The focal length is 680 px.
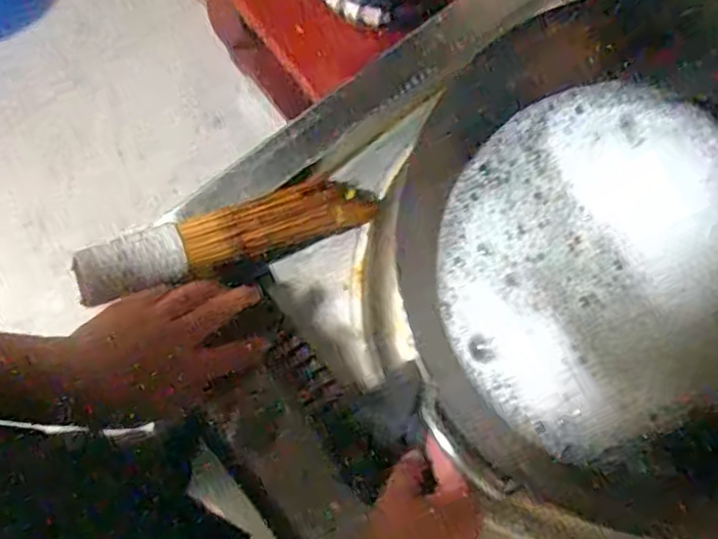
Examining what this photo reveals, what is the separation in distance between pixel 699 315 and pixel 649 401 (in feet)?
0.28

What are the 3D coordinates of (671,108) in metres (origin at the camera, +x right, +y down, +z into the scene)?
(0.274, -0.141, 0.602)

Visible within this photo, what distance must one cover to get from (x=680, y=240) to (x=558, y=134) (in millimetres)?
136

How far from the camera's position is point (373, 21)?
3.367 ft

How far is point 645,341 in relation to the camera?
1.830ft

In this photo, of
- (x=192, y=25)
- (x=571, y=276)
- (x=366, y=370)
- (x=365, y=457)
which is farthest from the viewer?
(x=192, y=25)

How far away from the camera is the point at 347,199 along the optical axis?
2.192ft

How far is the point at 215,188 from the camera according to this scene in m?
0.65

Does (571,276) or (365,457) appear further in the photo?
(571,276)

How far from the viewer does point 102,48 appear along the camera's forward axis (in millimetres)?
1638

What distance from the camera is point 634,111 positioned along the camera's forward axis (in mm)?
600

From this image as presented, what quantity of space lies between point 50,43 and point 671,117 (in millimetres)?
1502

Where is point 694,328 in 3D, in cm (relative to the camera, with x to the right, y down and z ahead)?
(27.4, 4.8, 56.1)

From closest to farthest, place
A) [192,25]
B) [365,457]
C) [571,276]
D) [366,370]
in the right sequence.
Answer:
[365,457], [571,276], [366,370], [192,25]

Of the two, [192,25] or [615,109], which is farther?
[192,25]

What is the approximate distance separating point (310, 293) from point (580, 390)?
0.29 metres

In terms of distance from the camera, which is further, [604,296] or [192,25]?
[192,25]

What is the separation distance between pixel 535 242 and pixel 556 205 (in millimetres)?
39

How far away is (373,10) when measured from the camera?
39.78 inches

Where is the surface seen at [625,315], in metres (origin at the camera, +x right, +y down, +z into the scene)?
(0.219, 0.038, 0.564)

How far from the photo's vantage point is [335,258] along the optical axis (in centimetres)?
70.4

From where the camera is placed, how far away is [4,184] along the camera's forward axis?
1.61 m

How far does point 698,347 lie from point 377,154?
1.203 feet
